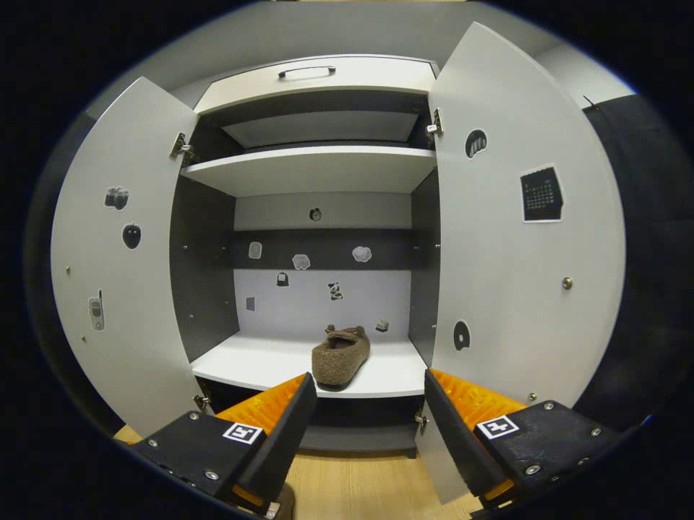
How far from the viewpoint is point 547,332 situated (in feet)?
0.359

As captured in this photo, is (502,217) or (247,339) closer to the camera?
(502,217)

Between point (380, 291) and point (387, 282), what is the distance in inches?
1.36

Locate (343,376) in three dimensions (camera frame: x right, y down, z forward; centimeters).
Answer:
(-1.0, 23.1, 35.9)

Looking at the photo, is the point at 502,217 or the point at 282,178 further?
the point at 282,178

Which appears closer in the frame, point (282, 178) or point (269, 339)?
point (282, 178)

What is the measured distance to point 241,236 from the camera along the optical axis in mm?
654

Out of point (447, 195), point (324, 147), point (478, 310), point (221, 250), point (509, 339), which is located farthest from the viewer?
point (221, 250)

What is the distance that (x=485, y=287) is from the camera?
0.679 feet

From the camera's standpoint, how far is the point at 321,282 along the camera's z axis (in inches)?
25.59

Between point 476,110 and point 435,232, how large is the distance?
0.273 metres

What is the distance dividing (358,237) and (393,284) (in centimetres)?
18.3

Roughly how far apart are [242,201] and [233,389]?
2.148ft

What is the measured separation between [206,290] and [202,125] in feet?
1.539

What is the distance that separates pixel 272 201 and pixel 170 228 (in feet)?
1.121

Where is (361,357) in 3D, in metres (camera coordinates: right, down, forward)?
(0.026, 0.230, 0.440)

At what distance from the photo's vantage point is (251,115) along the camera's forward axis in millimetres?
427

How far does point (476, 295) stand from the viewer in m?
0.225

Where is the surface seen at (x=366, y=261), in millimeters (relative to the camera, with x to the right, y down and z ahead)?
(53, 6, 646)

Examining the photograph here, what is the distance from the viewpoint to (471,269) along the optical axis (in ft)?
0.785

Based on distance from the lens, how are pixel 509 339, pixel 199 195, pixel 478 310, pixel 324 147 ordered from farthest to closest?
pixel 199 195
pixel 324 147
pixel 478 310
pixel 509 339

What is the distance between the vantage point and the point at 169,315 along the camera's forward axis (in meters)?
0.348

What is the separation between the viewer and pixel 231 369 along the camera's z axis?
1.336 ft
